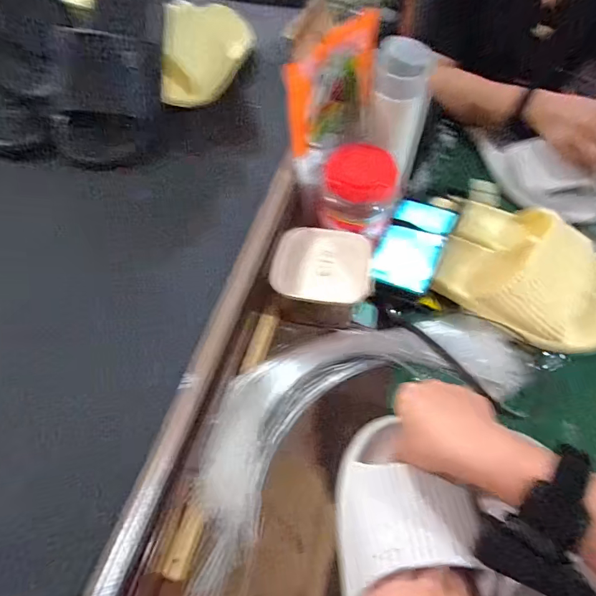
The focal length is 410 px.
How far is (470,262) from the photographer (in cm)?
53.3

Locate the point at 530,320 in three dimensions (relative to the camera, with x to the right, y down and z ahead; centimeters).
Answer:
(26.5, 2.5, 46.8)

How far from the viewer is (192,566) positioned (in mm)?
354

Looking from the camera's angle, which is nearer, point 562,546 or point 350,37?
point 562,546

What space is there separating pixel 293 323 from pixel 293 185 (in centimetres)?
17.4

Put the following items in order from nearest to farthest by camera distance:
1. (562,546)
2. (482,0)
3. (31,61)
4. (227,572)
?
(562,546) → (227,572) → (31,61) → (482,0)

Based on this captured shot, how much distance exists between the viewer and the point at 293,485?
15.54 inches

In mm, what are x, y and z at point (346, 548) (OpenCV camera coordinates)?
(41, 211, 346)

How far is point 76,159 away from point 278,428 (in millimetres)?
391

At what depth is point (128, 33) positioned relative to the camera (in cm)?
49.6

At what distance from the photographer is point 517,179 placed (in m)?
0.644

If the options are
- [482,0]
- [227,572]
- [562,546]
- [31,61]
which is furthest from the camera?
[482,0]

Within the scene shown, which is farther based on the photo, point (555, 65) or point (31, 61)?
point (555, 65)

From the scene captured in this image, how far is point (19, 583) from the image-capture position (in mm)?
361

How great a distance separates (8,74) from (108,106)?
11.0cm

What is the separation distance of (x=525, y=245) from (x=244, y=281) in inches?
13.41

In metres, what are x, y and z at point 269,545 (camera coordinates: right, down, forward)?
(-0.026, 0.222, 0.367)

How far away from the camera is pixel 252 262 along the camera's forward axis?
42.8cm

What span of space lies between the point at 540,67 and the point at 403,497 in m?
0.840

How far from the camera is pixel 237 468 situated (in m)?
0.392

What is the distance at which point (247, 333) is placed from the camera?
1.524 ft

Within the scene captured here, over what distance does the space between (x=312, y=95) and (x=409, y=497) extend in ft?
1.385
